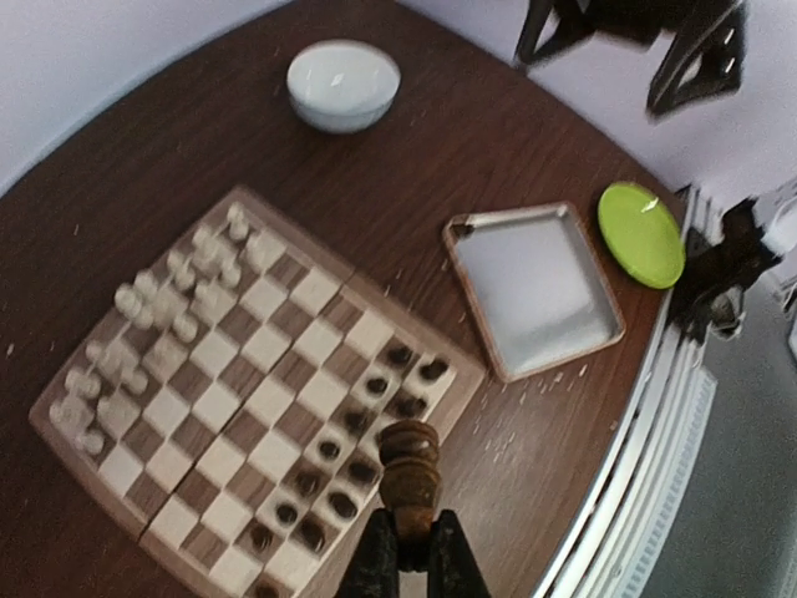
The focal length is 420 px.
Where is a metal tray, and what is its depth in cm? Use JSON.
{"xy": [543, 305], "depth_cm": 42.1}
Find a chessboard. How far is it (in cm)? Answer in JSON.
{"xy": [219, 410], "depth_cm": 29.1}
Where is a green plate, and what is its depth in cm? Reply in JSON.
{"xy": [640, 231], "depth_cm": 49.9}
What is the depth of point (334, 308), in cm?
34.2
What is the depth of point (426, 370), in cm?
34.1
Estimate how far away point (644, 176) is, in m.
0.56
